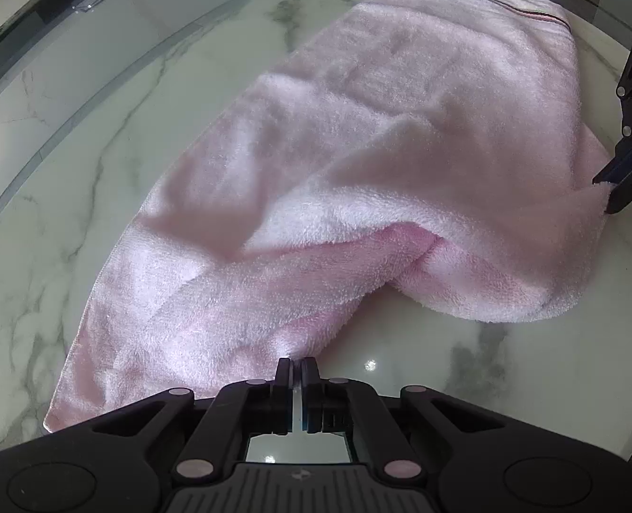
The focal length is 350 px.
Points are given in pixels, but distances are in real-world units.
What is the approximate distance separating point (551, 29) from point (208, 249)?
1.460 feet

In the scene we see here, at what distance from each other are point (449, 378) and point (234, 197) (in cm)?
17.8

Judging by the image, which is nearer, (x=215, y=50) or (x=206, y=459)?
(x=206, y=459)

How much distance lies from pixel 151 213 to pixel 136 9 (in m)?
1.241

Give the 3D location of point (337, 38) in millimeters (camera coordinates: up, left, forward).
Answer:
(217, -24, 303)

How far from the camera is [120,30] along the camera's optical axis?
95.2cm

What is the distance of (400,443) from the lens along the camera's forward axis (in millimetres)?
66

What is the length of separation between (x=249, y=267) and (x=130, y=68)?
4.409 feet

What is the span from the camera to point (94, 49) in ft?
3.034

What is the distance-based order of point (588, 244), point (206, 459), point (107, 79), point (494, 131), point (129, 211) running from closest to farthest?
point (206, 459), point (588, 244), point (494, 131), point (129, 211), point (107, 79)

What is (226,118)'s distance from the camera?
0.901ft

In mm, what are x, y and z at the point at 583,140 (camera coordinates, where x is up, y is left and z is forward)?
(99, -219, 216)

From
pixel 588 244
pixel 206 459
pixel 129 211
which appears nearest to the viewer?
pixel 206 459

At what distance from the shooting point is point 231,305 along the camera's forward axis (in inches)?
6.25

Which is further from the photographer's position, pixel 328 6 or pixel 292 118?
pixel 328 6

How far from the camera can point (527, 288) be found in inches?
5.46

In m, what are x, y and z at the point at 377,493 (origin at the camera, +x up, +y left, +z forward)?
(-0.040, -0.011, 0.050)

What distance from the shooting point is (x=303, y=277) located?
0.520 feet

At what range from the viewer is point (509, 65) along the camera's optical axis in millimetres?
254

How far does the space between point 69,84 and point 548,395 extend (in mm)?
1469

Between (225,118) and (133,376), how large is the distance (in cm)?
21.2

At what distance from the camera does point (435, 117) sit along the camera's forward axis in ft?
0.774

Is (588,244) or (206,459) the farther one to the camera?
(588,244)
